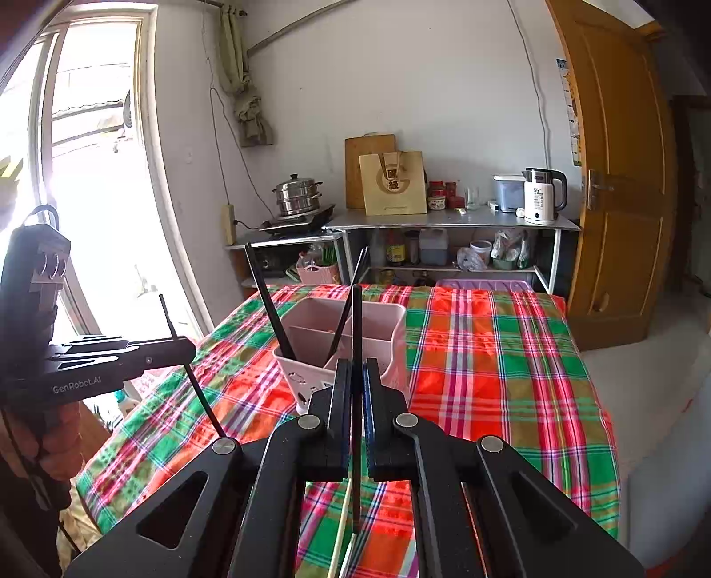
distance between the surface at [334, 520] and the surface at [221, 164]: 1.7m
the surface at [221, 164] range from camera: 1.3m
the surface at [331, 124] observed depth: 1.4m
